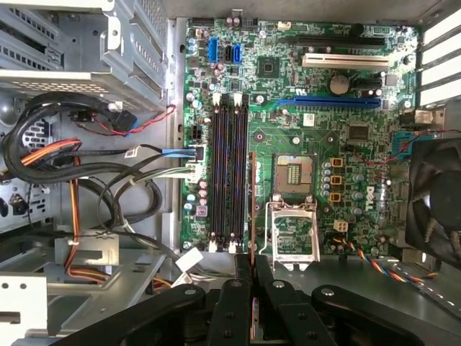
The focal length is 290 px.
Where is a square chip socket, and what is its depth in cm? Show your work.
Location: (294, 174)
Opposite edges: (273, 175), (312, 175)
Span in pixels = 312 - 273 = 39 px
Physical span ≈ 4.1 cm
Distance from the camera = focal length * physical span / span in pixels = 290 * 4.1 / 39 = 30.5 cm
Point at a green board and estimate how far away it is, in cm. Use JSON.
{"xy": [302, 108], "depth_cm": 29.8}
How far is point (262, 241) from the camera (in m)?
0.303
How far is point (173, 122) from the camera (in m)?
0.310
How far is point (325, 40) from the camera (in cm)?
28.8
